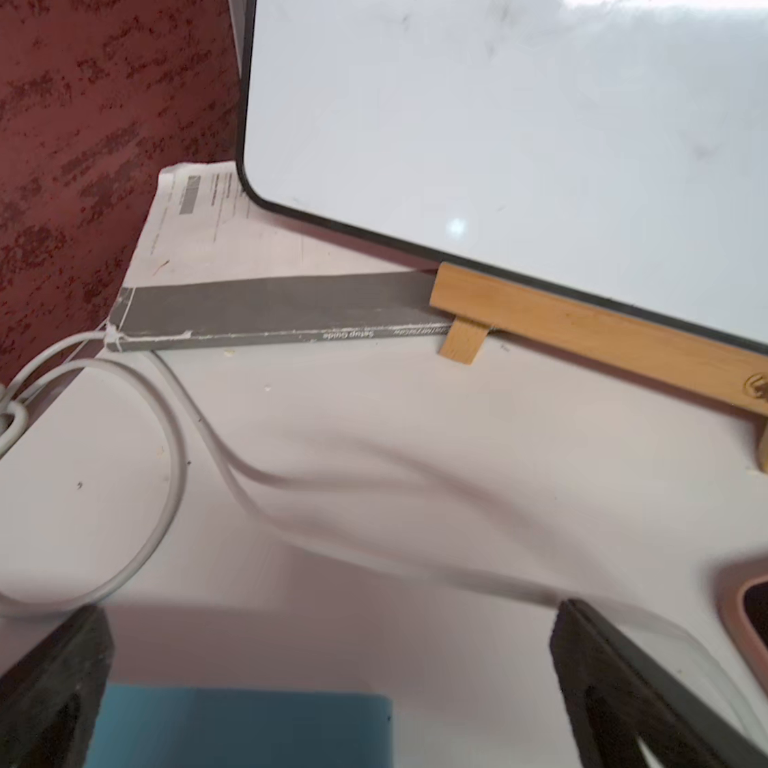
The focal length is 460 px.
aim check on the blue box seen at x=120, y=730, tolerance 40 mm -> no
